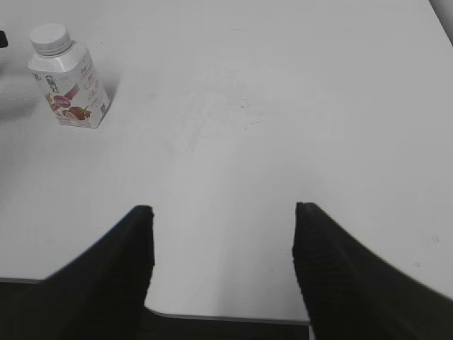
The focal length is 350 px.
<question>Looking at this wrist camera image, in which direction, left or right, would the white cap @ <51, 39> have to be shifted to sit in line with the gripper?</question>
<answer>right</answer>
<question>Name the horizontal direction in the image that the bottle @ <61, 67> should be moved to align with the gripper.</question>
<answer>right</answer>
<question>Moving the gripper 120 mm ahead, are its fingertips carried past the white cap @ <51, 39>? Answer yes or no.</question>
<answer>no</answer>
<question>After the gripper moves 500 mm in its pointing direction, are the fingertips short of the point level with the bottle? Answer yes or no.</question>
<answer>no</answer>
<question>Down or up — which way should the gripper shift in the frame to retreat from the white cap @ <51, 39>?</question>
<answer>down</answer>
